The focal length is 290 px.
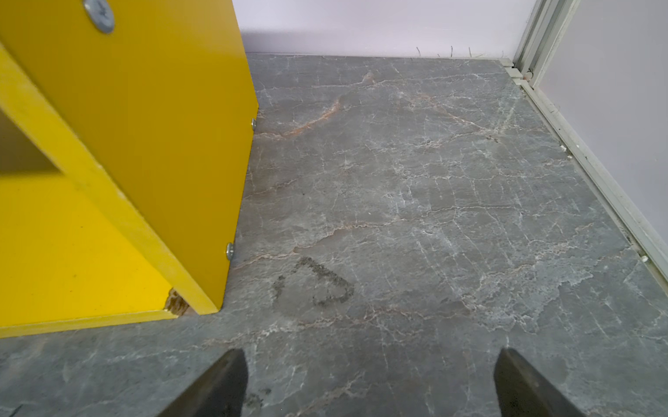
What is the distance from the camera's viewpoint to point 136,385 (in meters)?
0.164

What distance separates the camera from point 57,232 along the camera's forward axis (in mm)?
212

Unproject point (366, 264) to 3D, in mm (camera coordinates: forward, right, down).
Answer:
(198, 23, 35)

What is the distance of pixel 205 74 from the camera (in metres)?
0.179

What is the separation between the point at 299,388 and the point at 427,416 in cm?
6.6

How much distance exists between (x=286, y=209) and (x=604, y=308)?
22.3 cm

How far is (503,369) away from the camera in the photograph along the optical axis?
3.29 inches

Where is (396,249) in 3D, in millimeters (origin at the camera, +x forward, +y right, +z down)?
(203, 45, 26)

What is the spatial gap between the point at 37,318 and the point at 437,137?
11.76 inches

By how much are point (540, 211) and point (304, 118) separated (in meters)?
0.227

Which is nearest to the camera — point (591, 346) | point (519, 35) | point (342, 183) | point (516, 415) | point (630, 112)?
point (516, 415)

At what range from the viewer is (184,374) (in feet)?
0.543

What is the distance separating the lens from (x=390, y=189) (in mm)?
236

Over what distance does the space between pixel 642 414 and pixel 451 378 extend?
99 mm

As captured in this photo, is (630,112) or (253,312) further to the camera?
(630,112)

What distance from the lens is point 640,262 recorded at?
18.6 cm

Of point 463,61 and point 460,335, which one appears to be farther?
point 463,61

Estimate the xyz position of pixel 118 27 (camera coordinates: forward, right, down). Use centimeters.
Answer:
(10.9, -7.3, -5.9)

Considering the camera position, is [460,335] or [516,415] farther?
[460,335]

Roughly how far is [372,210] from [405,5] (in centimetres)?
29.6

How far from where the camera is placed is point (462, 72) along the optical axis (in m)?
0.348

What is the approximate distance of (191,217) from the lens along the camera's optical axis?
0.155 metres

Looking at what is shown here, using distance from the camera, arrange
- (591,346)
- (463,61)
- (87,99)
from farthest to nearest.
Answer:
(463,61)
(591,346)
(87,99)
